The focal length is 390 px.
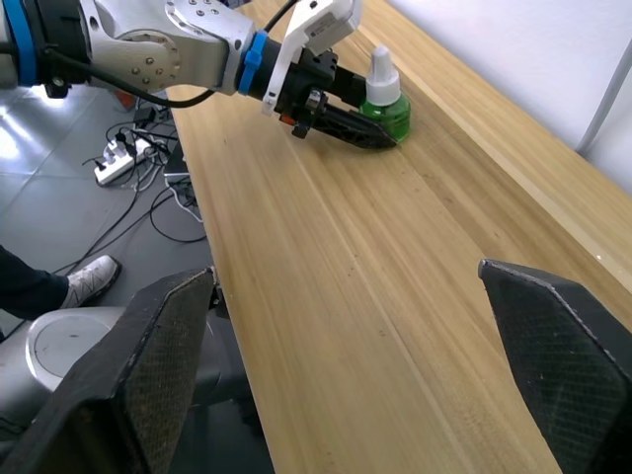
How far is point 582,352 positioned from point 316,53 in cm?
29.6

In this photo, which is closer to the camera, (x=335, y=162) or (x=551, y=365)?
(x=551, y=365)

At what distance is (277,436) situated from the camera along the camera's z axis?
0.261 m

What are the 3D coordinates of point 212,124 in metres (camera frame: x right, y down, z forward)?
(-0.121, -0.133, 0.454)

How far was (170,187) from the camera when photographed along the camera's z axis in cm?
126.7

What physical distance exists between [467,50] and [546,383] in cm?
43.8

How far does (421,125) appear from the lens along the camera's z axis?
0.380 m

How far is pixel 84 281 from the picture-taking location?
1.056 meters

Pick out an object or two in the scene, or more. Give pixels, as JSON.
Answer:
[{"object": "floor", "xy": [64, 212]}]

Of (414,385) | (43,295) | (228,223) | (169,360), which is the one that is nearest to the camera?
(169,360)

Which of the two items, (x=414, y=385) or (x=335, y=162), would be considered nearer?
(x=414, y=385)

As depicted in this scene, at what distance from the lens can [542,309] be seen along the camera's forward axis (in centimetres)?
7.6

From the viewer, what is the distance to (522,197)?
31.4 centimetres

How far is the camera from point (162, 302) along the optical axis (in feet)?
0.248

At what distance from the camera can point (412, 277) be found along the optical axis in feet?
0.982

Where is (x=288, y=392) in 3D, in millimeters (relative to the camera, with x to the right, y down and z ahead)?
(-19, 110, 274)

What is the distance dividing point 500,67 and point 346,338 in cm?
31.6

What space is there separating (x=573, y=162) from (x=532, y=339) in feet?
1.009
